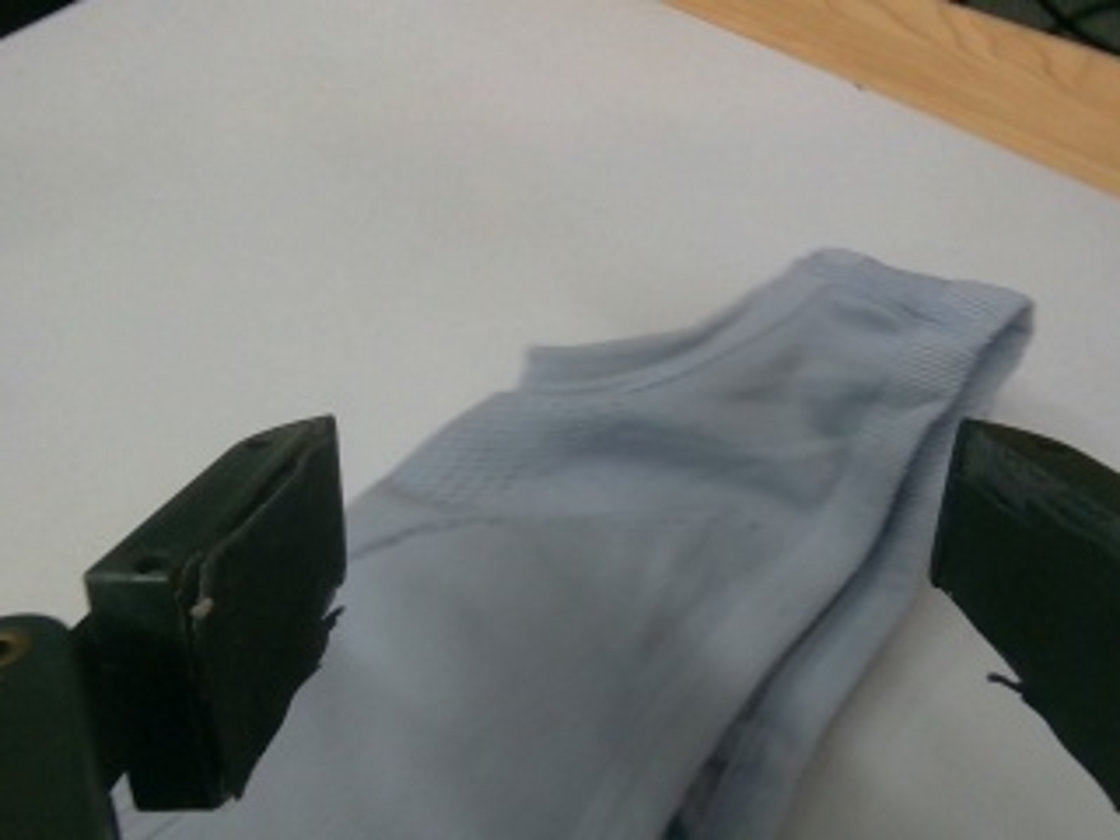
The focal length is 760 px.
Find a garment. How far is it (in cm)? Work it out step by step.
Position in the image: (642, 544)
Opposite edges: (420, 451), (814, 742)
Apparent size = √((814 − 420)² + (742 − 451)²) = 490 px
Actual size ≈ 12.2 cm
Depth = focal length × actual size / apparent size = 760 × 12.2 / 490 = 18.9 cm
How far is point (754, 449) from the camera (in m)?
0.196
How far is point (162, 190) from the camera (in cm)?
32.4
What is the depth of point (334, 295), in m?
0.271
